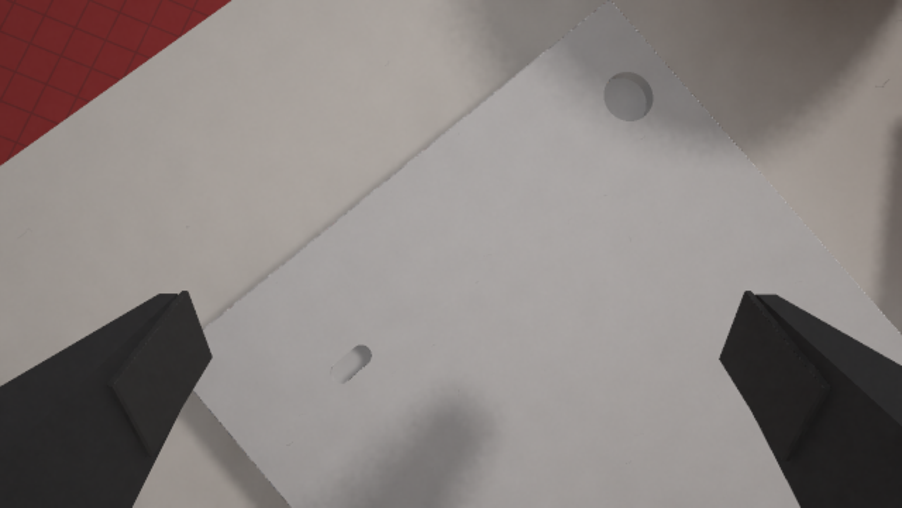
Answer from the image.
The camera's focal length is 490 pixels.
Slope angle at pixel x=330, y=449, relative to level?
Approximately 0 deg.
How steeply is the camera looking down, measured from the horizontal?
Approximately 83 deg.
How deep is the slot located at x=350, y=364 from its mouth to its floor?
Approximately 0.003 meters.
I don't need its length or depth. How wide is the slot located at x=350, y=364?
Approximately 0.005 meters.
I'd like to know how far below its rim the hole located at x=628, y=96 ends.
Approximately 0.004 meters.
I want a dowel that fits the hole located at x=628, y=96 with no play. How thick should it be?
Approximately 0.014 meters.
